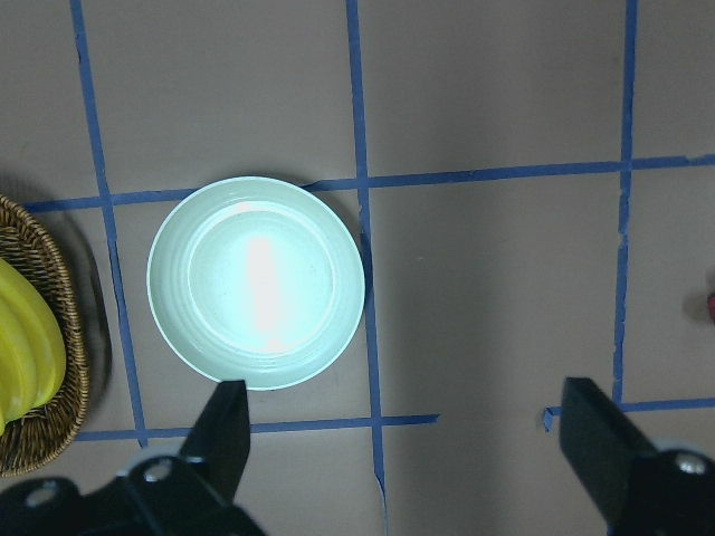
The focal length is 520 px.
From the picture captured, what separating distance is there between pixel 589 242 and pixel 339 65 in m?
0.279

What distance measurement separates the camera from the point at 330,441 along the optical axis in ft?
1.738

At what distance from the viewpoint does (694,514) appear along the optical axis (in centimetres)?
8.6

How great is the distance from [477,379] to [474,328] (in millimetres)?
52

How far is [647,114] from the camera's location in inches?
18.19

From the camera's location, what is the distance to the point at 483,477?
0.536 metres

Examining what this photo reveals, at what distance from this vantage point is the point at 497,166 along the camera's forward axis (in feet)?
1.549

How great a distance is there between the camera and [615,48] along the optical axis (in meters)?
0.451

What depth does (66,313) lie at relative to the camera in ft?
1.538

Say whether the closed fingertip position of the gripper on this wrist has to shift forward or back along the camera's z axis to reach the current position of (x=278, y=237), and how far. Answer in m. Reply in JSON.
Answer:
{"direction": "forward", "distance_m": 0.322}

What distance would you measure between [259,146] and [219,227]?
0.082 meters

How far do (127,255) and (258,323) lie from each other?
0.138 meters

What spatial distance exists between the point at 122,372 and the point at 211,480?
1.511 ft

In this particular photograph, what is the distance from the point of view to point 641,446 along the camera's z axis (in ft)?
0.363

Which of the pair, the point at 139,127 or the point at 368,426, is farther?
the point at 368,426

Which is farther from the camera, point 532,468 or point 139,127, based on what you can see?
point 532,468

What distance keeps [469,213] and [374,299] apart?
0.120 meters

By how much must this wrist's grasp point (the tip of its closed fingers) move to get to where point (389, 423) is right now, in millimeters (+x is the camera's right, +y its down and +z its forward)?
(11, 120, 366)

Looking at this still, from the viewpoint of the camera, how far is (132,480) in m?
0.098

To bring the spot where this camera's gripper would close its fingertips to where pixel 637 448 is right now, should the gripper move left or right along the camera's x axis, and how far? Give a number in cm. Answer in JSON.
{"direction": "right", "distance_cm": 4.6}

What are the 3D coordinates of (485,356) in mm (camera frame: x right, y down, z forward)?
(116, 89, 510)

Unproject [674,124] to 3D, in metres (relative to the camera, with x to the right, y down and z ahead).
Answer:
(0.274, -0.126, 0.464)

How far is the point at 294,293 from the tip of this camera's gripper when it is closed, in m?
0.342

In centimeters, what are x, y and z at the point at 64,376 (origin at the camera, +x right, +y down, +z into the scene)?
(-28.9, 10.6, 49.9)
